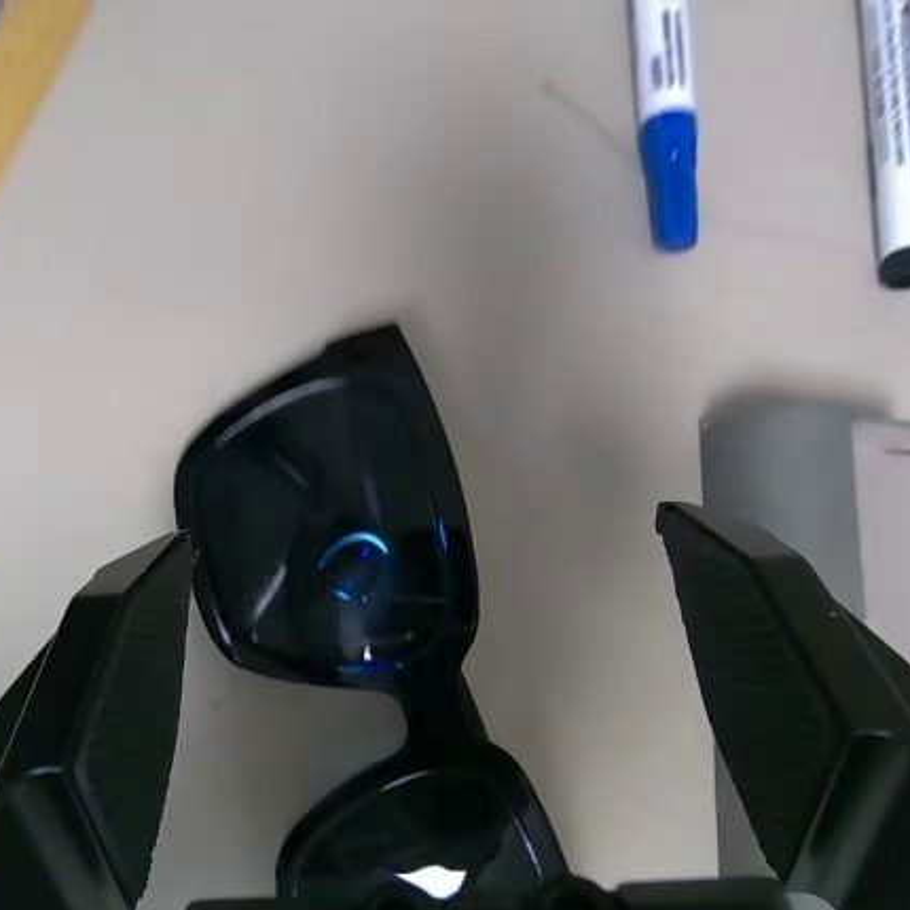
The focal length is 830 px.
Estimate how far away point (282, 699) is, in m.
0.169
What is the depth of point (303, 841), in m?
0.157
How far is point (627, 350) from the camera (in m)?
0.208
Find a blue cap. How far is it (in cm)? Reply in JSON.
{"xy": [669, 132], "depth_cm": 20.9}
